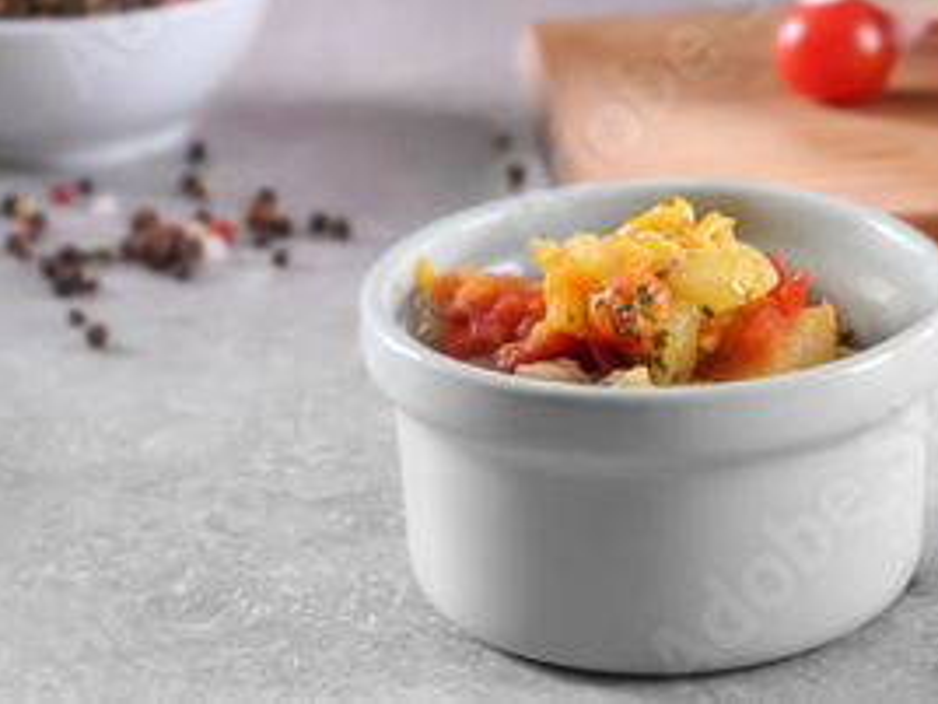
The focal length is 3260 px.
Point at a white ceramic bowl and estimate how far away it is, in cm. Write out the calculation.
Pixel: (670, 464)
Edge pixels: (404, 492), (922, 415)
Size in the image = sqrt((922 - 404)^2 + (492 - 415)^2) = 524 px
True size ≈ 8.5 cm
Distance = focal length * true size / size in the image = 3260 * 8.5 / 524 = 52.9 cm
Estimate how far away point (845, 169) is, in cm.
74.5
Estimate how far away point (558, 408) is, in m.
0.52
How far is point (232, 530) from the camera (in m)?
0.58
